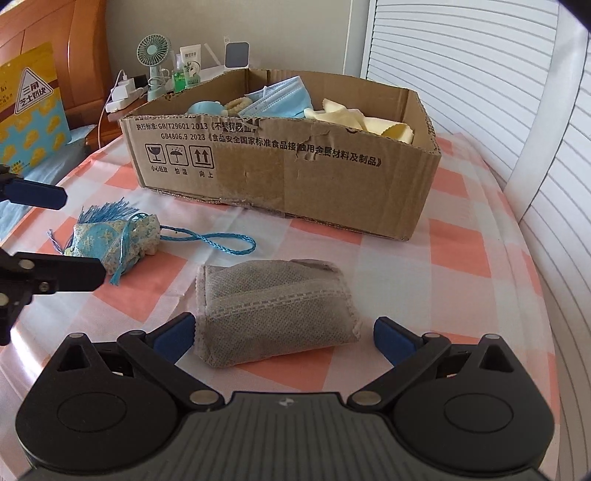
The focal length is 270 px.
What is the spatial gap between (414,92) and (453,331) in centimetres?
30.0

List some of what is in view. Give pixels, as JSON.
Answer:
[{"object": "grey mesh pouch", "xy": [275, 320]}]

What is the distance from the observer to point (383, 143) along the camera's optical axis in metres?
0.14

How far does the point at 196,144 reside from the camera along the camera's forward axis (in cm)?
18.5

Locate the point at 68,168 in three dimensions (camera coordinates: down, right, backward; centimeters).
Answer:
(-20.4, -52.0, -48.4)

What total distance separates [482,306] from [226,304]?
0.17m

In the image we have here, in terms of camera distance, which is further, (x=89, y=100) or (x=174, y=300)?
(x=89, y=100)

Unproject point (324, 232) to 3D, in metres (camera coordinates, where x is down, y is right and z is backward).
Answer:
(-0.016, 0.029, -0.204)

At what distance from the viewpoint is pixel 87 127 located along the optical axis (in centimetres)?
61.0

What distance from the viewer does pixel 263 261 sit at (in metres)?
0.16

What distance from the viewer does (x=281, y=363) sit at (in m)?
0.14

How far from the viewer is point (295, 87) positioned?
0.885 ft

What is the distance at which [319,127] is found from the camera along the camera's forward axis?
0.15 meters

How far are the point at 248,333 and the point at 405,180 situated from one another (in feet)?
0.42

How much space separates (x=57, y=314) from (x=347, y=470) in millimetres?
207

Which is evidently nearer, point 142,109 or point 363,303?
point 363,303

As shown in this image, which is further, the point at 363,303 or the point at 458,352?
the point at 363,303

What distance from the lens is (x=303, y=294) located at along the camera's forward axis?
143 millimetres
